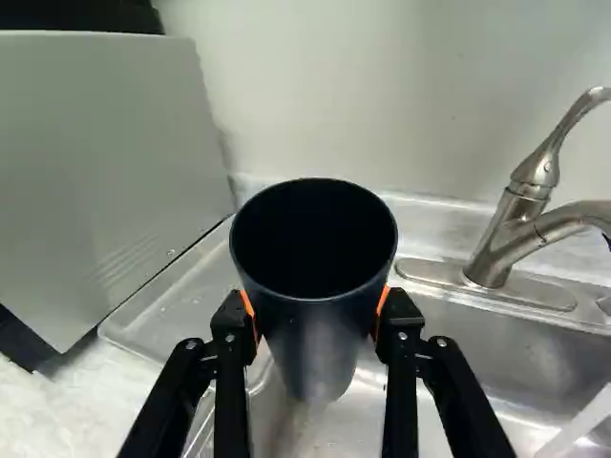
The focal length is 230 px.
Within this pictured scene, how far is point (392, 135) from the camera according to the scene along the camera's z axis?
1.194ft

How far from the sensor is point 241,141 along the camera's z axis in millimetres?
454

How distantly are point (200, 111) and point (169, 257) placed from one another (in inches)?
9.15

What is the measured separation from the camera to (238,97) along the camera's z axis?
1.334 feet

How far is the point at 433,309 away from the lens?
33.6cm

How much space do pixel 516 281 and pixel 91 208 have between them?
55.4 cm

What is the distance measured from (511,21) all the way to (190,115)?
0.43 meters

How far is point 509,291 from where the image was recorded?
315mm

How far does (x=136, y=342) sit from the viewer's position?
0.889 ft

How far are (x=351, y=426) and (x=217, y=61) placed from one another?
65.1 centimetres

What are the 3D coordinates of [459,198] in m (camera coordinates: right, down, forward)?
(0.247, -0.066, 0.379)

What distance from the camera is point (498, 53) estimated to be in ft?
0.90

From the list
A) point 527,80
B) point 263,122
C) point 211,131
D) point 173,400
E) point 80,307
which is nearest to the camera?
point 173,400

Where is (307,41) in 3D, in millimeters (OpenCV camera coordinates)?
(-10, -291, 328)

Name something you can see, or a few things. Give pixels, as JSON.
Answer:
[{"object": "dark cup", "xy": [320, 358]}]

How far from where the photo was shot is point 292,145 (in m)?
0.42

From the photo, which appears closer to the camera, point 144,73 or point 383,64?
point 144,73
